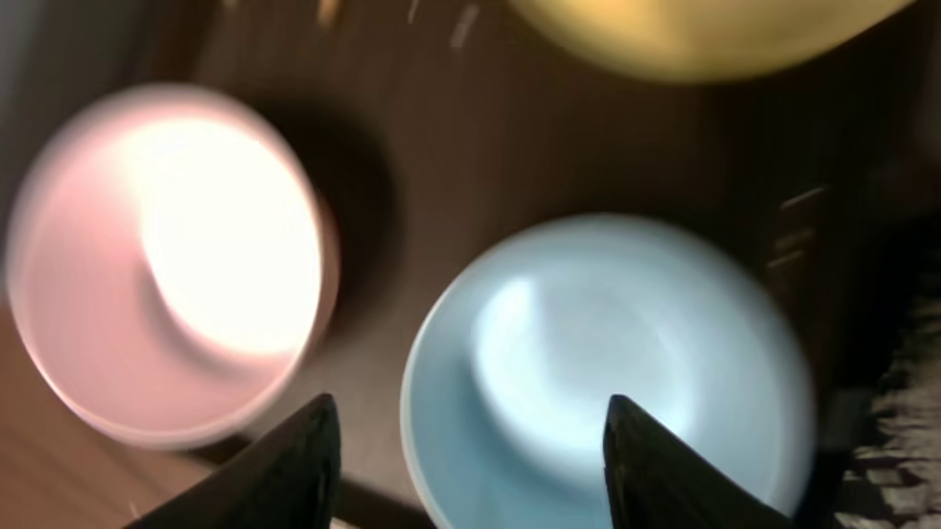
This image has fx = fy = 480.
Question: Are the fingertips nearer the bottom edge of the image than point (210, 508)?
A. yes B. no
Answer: B

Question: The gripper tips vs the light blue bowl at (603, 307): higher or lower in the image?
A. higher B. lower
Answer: B

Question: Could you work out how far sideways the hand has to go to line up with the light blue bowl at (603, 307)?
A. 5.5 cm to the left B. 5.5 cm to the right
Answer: B

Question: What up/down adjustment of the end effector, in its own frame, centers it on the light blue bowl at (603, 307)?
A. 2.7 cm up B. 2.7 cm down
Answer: B

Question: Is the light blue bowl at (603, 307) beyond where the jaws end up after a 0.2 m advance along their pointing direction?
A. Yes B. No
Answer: B

